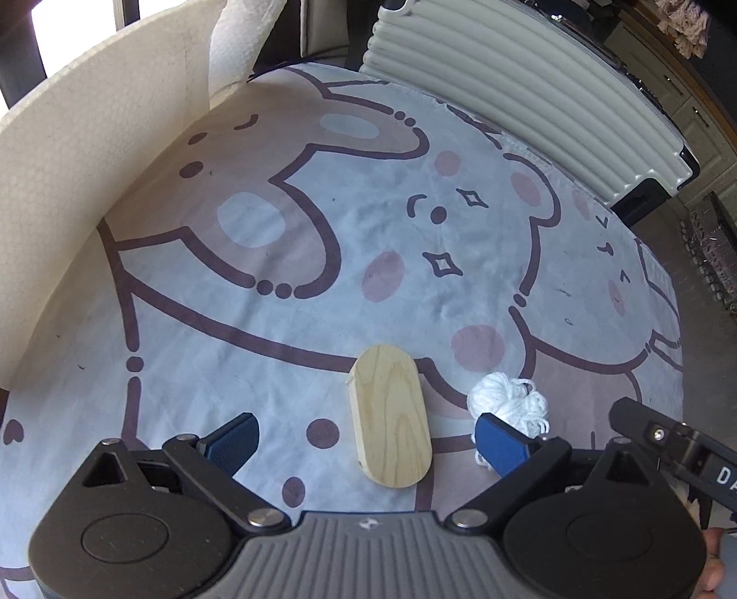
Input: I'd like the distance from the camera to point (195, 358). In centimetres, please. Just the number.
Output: 21.3
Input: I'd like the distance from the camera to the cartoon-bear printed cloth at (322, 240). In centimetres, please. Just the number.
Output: 27.4
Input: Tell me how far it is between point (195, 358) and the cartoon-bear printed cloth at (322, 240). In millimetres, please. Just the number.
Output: 133
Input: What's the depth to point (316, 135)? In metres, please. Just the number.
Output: 0.330
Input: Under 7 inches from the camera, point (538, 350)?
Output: No
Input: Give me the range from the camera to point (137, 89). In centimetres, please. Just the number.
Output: 19.8
